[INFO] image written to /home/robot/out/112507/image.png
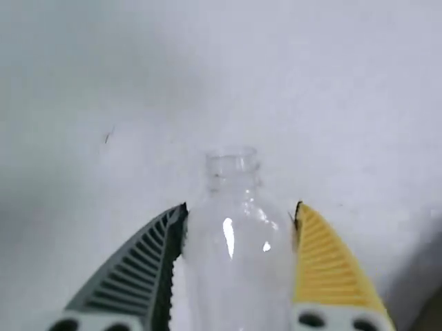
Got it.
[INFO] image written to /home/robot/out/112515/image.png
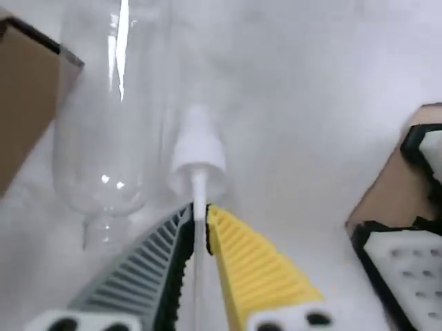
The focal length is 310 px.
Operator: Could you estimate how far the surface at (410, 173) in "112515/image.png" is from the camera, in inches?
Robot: I'd estimate 6.0 inches.
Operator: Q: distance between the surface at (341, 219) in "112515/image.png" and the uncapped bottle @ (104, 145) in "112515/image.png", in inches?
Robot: Just about 4.8 inches.
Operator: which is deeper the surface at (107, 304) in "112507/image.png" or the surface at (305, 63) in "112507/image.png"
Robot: Looks like the surface at (305, 63) in "112507/image.png".
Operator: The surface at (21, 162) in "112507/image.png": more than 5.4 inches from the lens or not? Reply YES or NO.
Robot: YES
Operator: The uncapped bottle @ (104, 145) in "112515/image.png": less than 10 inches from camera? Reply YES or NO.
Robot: YES
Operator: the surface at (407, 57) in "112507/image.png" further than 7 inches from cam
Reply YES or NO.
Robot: YES
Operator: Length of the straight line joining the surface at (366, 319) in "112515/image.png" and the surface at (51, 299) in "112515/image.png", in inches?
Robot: 6.0 inches or so.
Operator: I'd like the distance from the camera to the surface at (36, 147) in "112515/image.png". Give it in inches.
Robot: It's 6.1 inches away.
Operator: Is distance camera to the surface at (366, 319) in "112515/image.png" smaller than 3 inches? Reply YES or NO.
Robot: NO
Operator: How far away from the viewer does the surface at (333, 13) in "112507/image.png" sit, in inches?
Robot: Roughly 8.9 inches from the viewpoint.
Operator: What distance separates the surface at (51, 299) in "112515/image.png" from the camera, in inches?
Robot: It's about 5.9 inches away.
